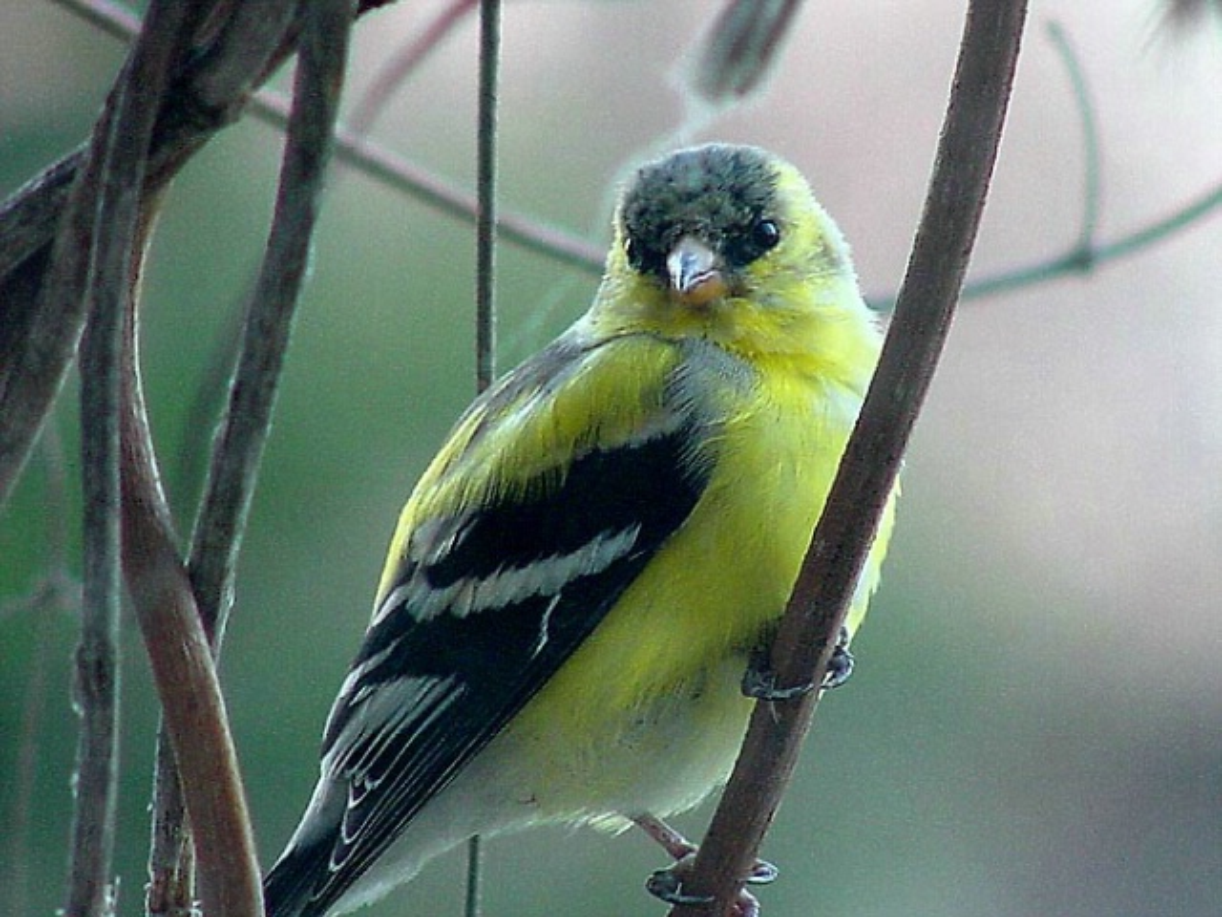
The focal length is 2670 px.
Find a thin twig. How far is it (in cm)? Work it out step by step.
Location: (1087, 138)
Opposite edges: (1058, 23), (1093, 247)
Span in the image = sqrt((1093 - 1058)**2 + (247 - 23)**2) = 227 px
True span ~ 2.1 cm
Depth = focal length * true span / span in the image = 2670 * 2.1 / 227 = 24.7 cm
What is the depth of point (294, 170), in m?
0.149
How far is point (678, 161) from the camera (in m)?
0.254
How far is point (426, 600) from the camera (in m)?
0.231
